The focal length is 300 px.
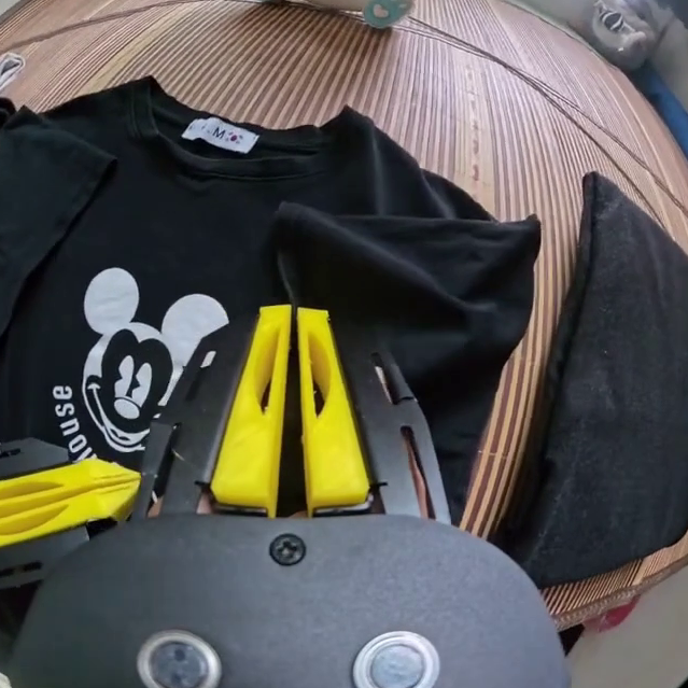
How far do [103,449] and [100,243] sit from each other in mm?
171

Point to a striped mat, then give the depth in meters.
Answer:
(447,99), 0.282 meters

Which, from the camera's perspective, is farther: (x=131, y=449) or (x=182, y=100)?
(x=182, y=100)

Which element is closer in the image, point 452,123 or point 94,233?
point 94,233

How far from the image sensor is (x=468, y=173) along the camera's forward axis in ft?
0.853

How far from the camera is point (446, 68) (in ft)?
0.986

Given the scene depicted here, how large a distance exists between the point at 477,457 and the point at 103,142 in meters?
0.440

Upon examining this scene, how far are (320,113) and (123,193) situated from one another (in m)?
0.206

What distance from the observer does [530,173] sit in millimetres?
275

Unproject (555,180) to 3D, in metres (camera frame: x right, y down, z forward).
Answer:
(0.260, -0.185, 0.282)

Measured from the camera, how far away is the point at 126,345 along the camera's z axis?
18.9 centimetres

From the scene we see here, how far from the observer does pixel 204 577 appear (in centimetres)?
4.1

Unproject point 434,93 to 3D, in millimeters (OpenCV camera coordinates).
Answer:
(121, -295, 281)

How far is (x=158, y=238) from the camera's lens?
0.202 meters

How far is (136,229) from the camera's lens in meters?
0.199

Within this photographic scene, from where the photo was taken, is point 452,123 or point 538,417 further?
point 452,123

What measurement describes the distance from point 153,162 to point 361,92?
0.764 ft

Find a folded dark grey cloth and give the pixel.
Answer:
[641,379]

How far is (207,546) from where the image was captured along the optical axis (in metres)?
0.045
